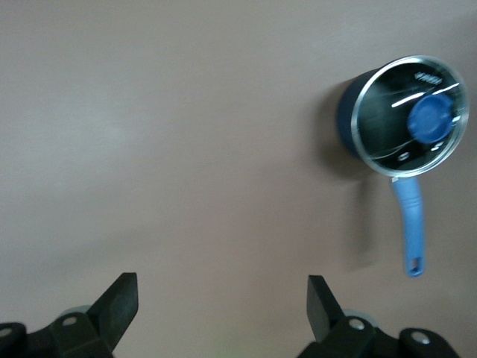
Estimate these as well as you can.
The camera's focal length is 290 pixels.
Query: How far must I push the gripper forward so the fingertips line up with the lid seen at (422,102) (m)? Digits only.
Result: 0.222
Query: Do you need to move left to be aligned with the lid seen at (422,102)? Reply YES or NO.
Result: NO.
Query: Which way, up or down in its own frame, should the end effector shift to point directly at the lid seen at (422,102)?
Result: up
